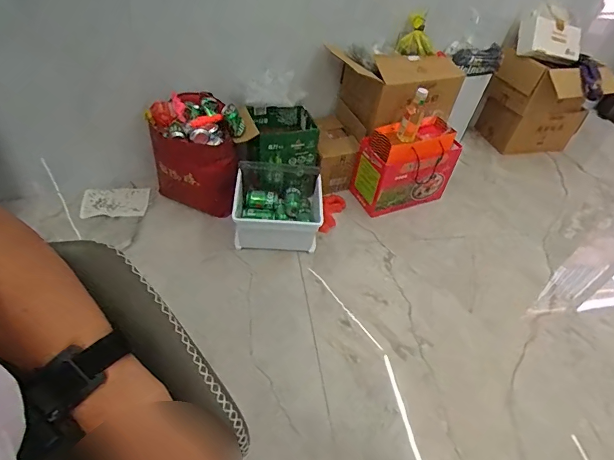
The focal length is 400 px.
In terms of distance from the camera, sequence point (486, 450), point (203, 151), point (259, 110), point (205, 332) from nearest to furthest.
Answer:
point (486, 450)
point (205, 332)
point (203, 151)
point (259, 110)

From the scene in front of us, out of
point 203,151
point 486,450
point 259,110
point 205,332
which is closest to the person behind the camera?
point 486,450

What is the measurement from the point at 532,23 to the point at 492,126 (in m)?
0.524

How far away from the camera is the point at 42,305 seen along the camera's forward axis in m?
0.301

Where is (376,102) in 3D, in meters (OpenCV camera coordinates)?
(0.258, -0.476, 1.474)

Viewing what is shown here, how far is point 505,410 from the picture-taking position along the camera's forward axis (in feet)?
3.747

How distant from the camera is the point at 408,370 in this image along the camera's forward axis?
1233mm

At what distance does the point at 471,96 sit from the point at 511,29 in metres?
0.357

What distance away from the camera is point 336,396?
1.151 meters

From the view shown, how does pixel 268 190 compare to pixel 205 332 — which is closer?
pixel 205 332

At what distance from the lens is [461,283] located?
4.856 ft

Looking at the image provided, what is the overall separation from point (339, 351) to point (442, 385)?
326 mm

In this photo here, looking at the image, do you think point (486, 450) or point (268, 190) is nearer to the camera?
point (486, 450)

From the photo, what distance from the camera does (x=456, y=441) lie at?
3.526 feet

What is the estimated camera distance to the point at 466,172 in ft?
6.556

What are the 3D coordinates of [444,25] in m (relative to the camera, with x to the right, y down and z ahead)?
(0.631, -0.939, 1.815)

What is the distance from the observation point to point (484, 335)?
52.95 inches

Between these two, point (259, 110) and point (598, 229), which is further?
point (598, 229)

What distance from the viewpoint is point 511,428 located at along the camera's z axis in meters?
1.097

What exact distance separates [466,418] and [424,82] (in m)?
1.201

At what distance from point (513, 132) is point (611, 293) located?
925 millimetres

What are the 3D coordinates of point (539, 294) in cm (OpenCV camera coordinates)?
(87.0, 24.2, 148.5)

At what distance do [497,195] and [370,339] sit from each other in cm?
105.8
